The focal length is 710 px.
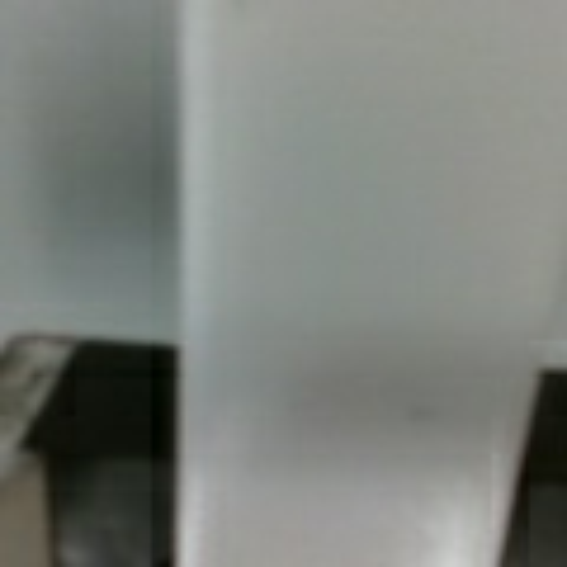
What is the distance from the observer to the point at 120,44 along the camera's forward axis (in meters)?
0.154

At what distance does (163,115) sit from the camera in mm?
160

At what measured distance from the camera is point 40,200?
0.170 m

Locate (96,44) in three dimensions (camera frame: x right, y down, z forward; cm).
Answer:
(-4.4, -5.5, 15.4)

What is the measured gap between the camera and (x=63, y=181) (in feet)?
0.551

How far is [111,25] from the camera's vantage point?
0.152 m

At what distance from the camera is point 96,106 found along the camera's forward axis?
160 millimetres

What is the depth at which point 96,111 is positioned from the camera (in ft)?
0.526

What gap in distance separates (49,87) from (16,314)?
0.059 metres

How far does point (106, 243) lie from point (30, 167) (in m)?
0.024

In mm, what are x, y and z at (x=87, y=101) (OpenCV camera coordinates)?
(-48, -45, 159)

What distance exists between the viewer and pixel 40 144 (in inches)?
6.45

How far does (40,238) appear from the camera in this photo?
17.5 centimetres

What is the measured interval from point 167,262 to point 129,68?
0.150ft

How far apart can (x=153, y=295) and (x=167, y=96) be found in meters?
0.050

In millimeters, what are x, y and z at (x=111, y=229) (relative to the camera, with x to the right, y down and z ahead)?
(-47, -19, 173)

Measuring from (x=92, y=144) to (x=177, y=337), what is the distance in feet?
0.173
